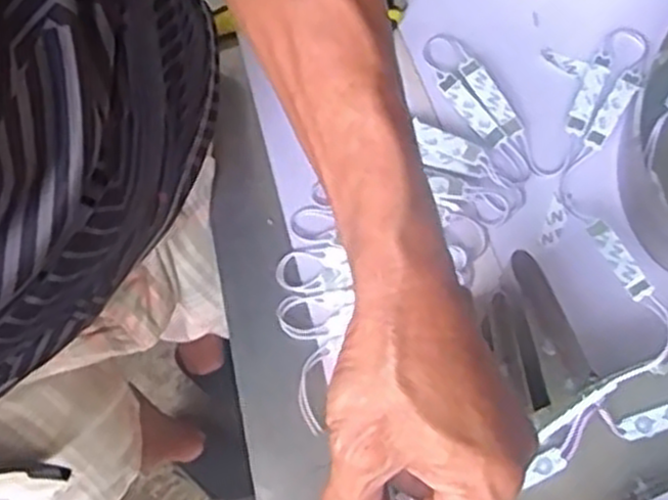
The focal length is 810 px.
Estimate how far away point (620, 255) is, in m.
0.444
